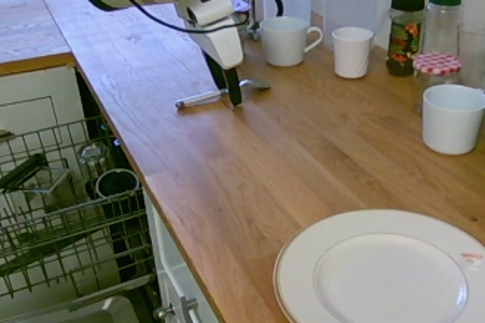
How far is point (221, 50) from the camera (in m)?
0.929
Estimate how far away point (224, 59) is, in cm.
93.8
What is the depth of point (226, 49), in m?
0.931
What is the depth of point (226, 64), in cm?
94.2
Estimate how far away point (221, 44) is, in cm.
92.6
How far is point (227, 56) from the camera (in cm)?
93.7
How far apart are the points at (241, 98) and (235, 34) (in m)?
0.143
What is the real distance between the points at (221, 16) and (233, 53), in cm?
6.1
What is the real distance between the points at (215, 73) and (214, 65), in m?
0.015
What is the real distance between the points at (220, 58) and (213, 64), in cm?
15.3
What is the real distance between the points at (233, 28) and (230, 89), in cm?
12.6
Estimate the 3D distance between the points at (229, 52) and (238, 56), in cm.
1.7
